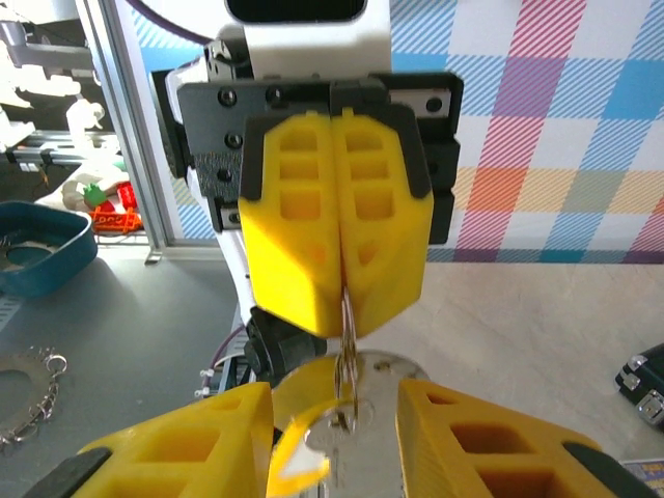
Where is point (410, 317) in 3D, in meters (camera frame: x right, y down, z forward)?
(0.129, 0.104, 0.631)

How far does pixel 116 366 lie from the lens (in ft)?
1.792

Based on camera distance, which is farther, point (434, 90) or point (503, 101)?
point (503, 101)

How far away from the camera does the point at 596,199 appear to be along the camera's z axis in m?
0.730

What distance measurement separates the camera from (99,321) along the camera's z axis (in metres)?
0.609

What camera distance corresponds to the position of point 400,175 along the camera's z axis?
10.7 centimetres

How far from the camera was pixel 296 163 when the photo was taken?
110mm

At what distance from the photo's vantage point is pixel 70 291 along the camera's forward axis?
65.8 centimetres

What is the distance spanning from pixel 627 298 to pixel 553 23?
0.453 m

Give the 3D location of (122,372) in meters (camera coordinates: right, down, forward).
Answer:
(-0.272, 0.163, 0.539)

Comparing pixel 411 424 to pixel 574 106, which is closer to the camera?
pixel 411 424

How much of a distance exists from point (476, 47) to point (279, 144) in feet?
1.869

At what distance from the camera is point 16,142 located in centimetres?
104.1

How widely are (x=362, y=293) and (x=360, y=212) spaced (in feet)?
0.082

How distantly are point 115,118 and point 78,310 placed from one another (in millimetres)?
299

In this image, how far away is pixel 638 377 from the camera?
49.4 cm

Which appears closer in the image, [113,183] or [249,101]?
[249,101]

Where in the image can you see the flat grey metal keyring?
[347, 332]
